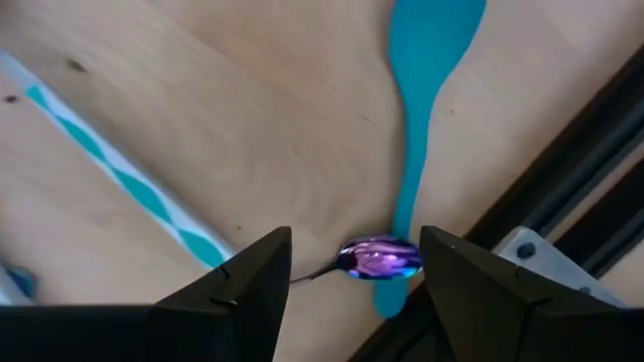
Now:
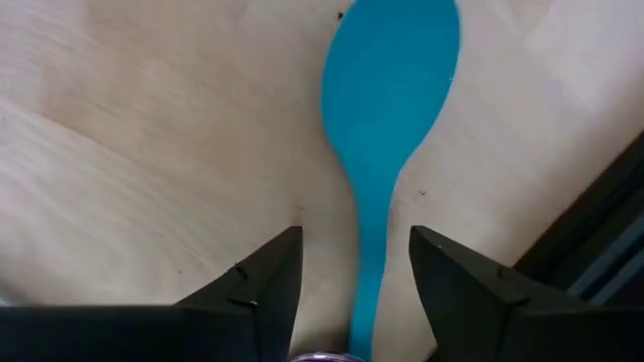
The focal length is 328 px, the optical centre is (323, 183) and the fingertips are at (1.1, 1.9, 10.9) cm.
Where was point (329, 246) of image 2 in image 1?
[381, 152]
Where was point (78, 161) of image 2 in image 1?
[214, 72]
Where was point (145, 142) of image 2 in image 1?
[259, 58]
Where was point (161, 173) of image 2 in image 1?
[267, 84]
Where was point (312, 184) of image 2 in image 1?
[374, 99]
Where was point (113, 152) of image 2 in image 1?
[237, 66]
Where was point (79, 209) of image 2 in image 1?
[210, 110]
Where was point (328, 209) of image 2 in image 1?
[383, 120]
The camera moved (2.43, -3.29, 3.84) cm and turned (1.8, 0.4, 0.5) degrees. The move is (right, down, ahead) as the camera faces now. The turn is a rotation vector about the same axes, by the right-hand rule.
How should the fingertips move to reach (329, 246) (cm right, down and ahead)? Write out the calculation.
In image 1: (381, 152)
Lens distortion: small
Corrected for the turn = (381, 152) rotated by (-1.8, -0.4, -0.5) degrees = (378, 162)
Parallax in y = 162 - 246 = -84 px
Pixels from centre = 162 - 183 = -21 px
Depth = (focal length × move down - pixels from centre × move ahead) / parallax = (328 × (-3.29) - (-21) × 3.84) / (-84) = (-1079.12 - (-80.64)) / (-84) = -998.48 / (-84) = 11.9 cm
Right of the camera = (x - centre x) × depth / focal length = (329 - 323) × 11.9 / 328 = 0.2 cm
Down from the camera = (y - centre y) × depth / focal length = (246 - 183) × 11.9 / 328 = 2.3 cm
Offset = (right, down, depth) - fingertips = (0.2, 2.3, 11.9) - (1.1, 1.9, 10.9) = (-0.9, 0.4, 1.0) cm
Between the fingers? maybe
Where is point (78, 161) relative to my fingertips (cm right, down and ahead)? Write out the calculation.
In image 1: (214, 72)
Lens distortion: small
Corrected for the turn = (214, 72) rotated by (-1.8, -0.4, -0.5) degrees = (212, 84)
Parallax in x = 212 - 78 = 134 px
Pixels from centre = 212 - 323 = -111 px
Depth = (focal length × move right - pixels from centre × move ahead) / parallax = (328 × 2.43 - (-111) × 3.84) / 134 = (797.04 - (-426.24)) / 134 = 1223.28 / 134 = 9.1 cm
Right of the camera = (x - centre x) × depth / focal length = (78 - 323) × 9.1 / 328 = -6.8 cm
Down from the camera = (y - centre y) × depth / focal length = (161 - 183) × 9.1 / 328 = -0.6 cm
Offset = (right, down, depth) - fingertips = (-6.8, -0.6, 9.1) - (1.1, 1.9, 10.9) = (-7.9, -2.5, -1.8) cm
Between the fingers? no
